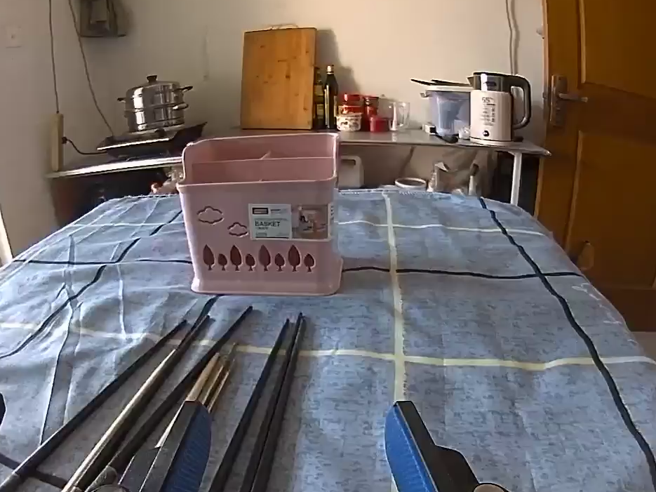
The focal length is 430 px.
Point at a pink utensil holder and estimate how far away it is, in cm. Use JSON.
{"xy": [256, 198], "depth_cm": 37.5}
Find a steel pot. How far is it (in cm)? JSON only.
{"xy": [155, 103], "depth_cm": 147.0}
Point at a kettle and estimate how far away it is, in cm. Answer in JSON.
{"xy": [490, 100], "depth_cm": 114.3}
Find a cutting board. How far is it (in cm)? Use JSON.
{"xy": [276, 56], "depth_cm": 156.4}
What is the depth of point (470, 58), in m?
1.45
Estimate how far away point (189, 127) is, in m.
1.54
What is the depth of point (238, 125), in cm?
176.7
